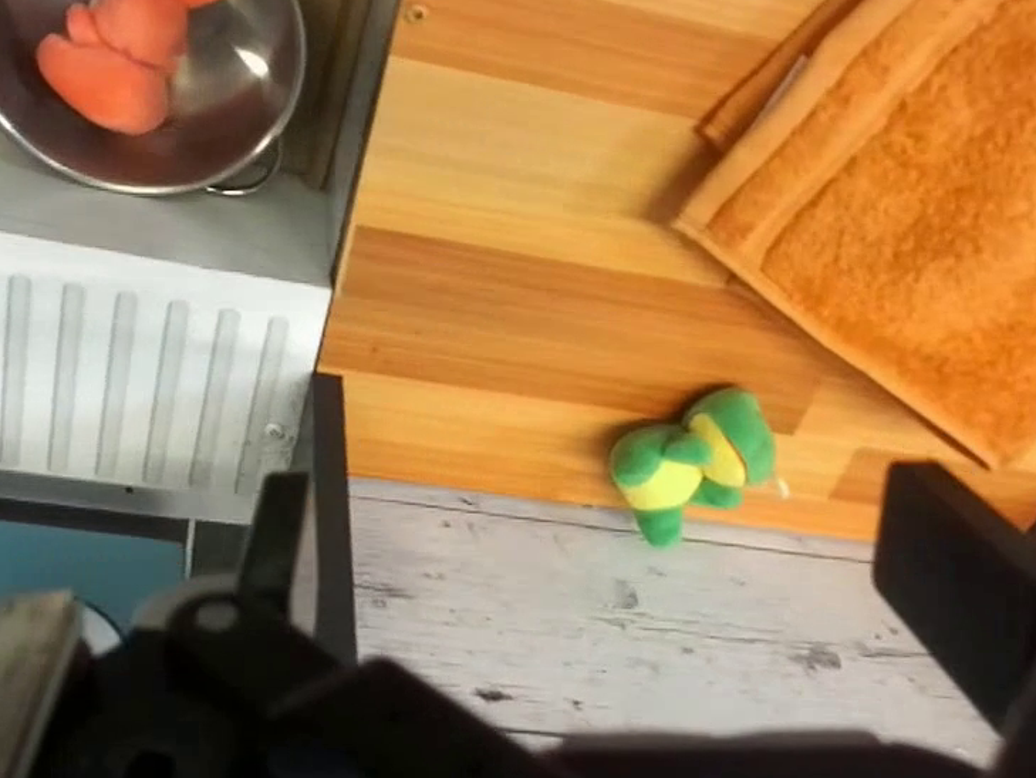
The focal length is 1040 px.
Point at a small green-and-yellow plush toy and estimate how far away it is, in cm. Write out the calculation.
Position in the image: (689, 460)
Opposite edges: (625, 501), (764, 421)
Apparent size = sqrt((764 - 625)^2 + (501 - 421)^2) = 160 px
Physical size: about 6.2 cm
Distance = focal length * physical size / apparent size = 1040 * 6.2 / 160 = 40.3 cm
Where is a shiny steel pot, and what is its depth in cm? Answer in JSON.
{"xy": [235, 115], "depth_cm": 39.7}
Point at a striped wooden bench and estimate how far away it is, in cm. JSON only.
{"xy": [540, 135], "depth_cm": 35.2}
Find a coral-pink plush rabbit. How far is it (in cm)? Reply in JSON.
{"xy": [127, 36], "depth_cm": 38.2}
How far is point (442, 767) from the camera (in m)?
0.083
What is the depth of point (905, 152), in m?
0.348
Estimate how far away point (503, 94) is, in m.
0.344
